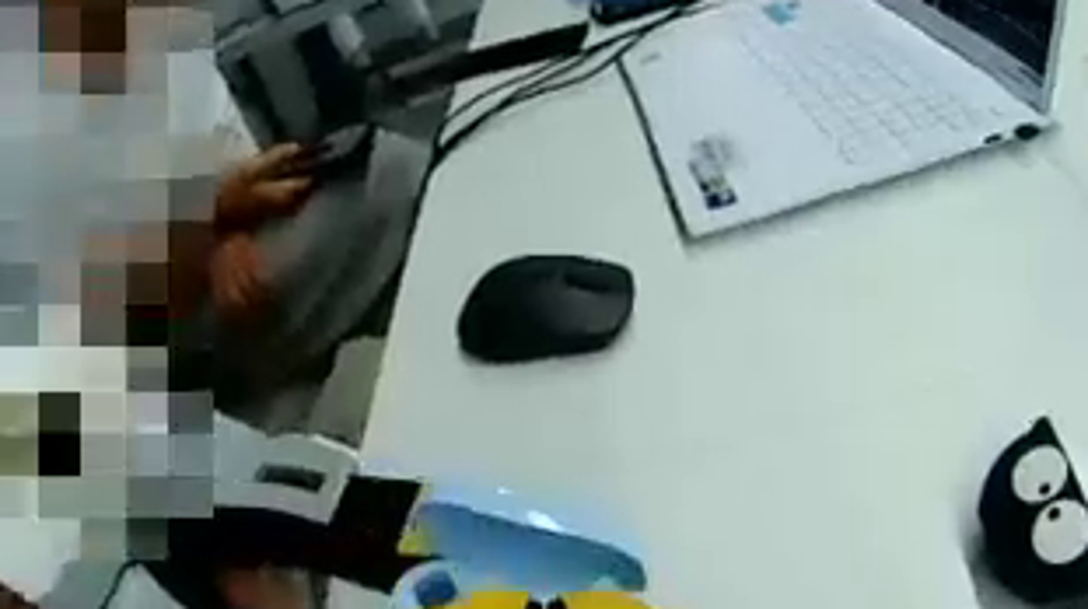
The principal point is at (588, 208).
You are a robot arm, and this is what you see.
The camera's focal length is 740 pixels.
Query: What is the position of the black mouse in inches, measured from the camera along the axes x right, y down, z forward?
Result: (-0.3, 1.2, 15.0)
